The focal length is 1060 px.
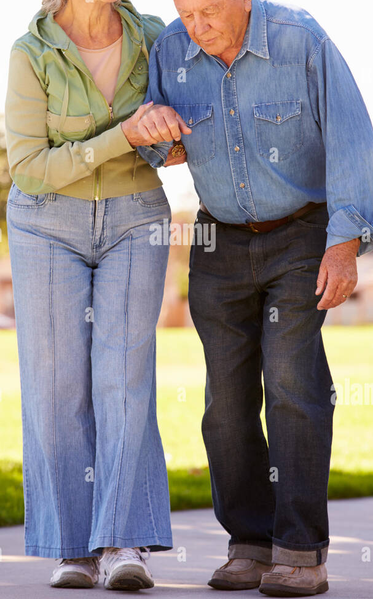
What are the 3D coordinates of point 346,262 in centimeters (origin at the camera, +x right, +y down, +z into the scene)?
(50, -11, 330)

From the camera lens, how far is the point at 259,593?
3.37 meters

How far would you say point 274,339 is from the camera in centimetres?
342

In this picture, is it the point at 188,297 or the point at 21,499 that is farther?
the point at 21,499

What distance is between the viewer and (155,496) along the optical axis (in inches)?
140

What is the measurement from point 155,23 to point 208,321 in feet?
3.59

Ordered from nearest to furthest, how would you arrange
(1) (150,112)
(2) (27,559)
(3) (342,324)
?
(1) (150,112) → (2) (27,559) → (3) (342,324)

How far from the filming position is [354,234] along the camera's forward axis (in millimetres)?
3249

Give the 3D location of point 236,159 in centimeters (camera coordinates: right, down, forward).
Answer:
(17, -46, 349)

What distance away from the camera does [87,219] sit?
351cm

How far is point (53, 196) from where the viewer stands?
350cm

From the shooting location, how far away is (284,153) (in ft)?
11.4

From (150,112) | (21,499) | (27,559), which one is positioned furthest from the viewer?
(21,499)

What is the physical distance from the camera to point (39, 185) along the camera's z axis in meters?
3.44

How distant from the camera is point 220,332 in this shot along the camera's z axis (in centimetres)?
357

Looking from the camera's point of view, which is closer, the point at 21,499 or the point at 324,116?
the point at 324,116

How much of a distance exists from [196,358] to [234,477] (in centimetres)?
1770

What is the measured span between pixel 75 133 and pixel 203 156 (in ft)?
1.43

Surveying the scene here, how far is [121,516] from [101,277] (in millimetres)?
779

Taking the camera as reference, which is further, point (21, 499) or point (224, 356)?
point (21, 499)

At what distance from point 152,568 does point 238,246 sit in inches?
48.3

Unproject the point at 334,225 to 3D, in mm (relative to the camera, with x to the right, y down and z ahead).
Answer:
(458, -228, 3283)

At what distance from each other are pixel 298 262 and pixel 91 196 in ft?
2.35
